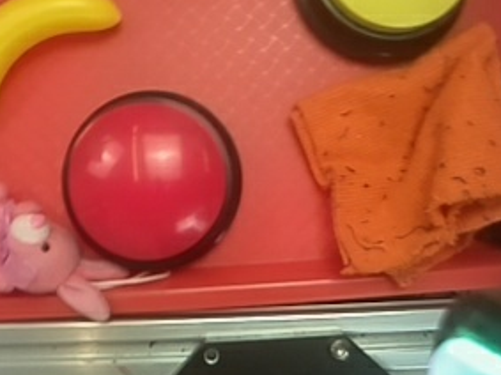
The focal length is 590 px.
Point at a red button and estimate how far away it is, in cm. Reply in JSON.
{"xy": [151, 176], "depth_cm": 25.7}
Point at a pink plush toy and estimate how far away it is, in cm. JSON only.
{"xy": [9, 246], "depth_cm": 25.8}
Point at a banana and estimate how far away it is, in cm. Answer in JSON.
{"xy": [27, 43], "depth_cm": 27.3}
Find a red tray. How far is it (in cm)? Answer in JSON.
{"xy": [222, 11], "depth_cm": 29.3}
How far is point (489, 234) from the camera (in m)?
0.280
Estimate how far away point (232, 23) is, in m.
0.293
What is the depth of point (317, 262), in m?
0.285
